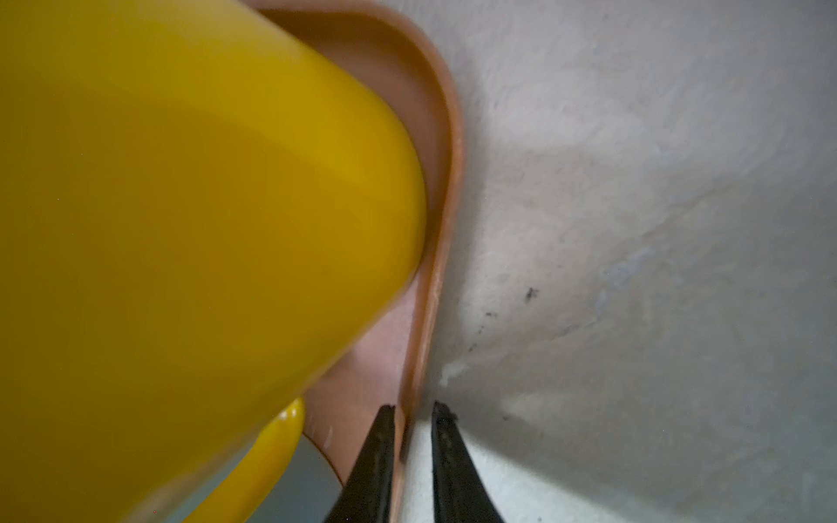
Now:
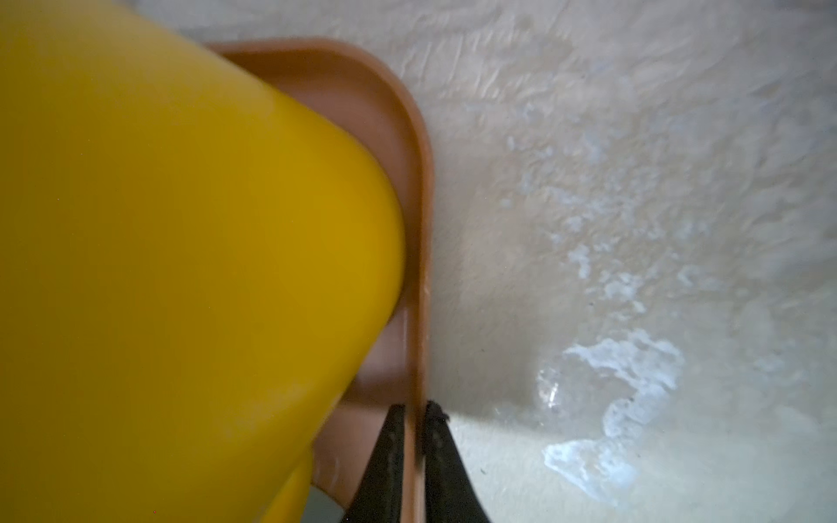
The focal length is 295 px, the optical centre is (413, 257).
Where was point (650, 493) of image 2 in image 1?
out of view
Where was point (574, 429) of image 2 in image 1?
out of view
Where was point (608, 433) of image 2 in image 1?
out of view
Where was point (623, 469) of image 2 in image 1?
out of view
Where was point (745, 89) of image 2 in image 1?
out of view
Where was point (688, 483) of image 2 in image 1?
out of view
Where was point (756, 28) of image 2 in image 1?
out of view
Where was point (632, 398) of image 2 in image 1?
out of view
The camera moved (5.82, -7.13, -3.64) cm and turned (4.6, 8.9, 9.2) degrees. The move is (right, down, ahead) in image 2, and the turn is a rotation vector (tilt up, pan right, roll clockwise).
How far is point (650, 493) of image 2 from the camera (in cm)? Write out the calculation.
In image 1: out of view, so can't triangulate
Depth by eye ≈ 9.8 cm
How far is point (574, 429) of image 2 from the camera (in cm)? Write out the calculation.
In image 1: out of view, so can't triangulate
Depth by eye ≈ 9.9 cm
